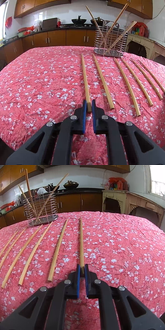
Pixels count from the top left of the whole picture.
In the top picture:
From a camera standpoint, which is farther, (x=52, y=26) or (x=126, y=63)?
(x=52, y=26)

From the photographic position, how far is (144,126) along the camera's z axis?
0.279 ft

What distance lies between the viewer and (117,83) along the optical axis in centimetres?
17.3

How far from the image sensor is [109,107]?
0.123 metres

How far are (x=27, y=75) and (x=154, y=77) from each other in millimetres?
428

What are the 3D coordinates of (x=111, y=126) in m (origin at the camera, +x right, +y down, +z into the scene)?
(0.026, 0.041, 0.061)

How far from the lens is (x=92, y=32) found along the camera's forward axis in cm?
114.0

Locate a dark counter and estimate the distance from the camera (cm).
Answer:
(51,28), 117.4 cm

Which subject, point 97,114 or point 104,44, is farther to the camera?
point 104,44

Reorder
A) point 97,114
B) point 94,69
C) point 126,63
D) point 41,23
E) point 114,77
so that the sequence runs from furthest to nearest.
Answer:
point 41,23
point 126,63
point 94,69
point 114,77
point 97,114

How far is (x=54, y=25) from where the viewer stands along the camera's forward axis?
4.644 feet

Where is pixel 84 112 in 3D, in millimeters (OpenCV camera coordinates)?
(2, 37, 90)

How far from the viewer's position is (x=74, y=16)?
1.326 m

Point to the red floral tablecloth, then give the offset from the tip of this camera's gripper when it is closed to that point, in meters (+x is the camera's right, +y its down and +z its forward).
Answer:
[39,82], offset (-0.114, -0.034, 0.035)

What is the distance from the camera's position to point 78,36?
47.41 inches

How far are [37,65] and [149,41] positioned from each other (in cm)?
102.7

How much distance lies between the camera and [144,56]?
1086 mm

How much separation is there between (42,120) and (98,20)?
1.630m

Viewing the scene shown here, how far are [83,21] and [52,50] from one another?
1297 millimetres

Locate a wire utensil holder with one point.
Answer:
[110,42]
